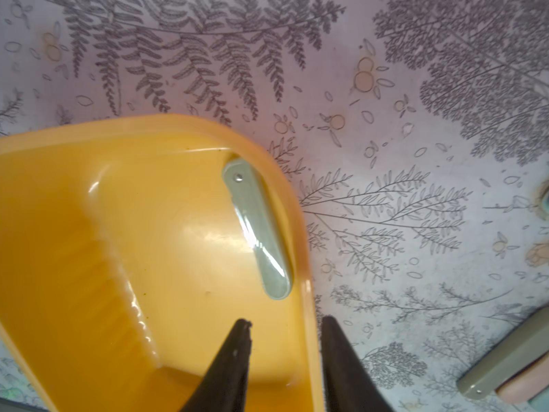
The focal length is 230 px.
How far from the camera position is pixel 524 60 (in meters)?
0.11

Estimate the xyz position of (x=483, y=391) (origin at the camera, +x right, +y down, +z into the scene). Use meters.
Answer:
(0.172, 0.142, 0.182)

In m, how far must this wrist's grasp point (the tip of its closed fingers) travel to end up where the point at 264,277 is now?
0.06

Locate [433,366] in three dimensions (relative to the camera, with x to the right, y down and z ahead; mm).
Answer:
(135, 126, 189)

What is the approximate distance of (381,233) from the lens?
15.5 centimetres

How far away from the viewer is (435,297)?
0.17m

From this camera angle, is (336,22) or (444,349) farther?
(444,349)

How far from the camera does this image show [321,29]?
0.394 feet

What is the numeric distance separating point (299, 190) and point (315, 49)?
0.243ft

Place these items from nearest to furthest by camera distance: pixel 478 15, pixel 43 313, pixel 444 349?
pixel 478 15 → pixel 43 313 → pixel 444 349

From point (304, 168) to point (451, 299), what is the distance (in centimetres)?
14.4

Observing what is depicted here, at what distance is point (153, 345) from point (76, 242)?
103 millimetres

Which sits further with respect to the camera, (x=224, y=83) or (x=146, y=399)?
(x=146, y=399)

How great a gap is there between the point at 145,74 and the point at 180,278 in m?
0.13

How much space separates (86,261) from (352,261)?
18.7 centimetres

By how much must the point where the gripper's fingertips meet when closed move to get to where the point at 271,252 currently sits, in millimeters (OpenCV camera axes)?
(-6, -23, 53)

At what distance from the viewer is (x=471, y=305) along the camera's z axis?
16.6 centimetres

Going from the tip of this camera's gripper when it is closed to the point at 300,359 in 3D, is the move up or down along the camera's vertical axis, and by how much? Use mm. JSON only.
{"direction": "down", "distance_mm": 67}

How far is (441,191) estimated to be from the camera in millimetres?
141

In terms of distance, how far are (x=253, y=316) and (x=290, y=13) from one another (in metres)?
0.19

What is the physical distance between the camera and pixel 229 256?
0.541 feet

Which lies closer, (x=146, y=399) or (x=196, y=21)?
(x=196, y=21)

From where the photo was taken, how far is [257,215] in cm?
14.1

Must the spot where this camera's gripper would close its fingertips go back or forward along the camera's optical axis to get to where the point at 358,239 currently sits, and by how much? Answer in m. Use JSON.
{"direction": "forward", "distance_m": 0.062}

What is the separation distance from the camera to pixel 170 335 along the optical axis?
0.646ft

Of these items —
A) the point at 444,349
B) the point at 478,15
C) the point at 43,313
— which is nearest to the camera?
the point at 478,15

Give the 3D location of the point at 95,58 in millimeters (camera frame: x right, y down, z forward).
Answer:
(-104, -80, 139)
